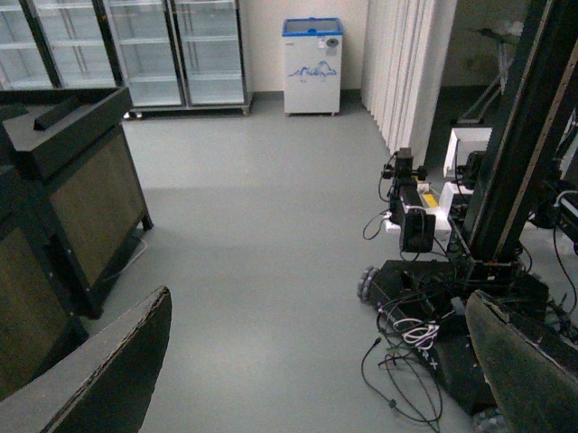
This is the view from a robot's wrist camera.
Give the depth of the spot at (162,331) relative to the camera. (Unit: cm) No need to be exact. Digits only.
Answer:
9
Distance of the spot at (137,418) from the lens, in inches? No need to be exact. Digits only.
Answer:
3
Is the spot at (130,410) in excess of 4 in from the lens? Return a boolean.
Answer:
false
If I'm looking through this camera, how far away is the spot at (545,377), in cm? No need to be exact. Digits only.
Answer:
7
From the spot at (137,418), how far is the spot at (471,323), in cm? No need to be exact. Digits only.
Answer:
9
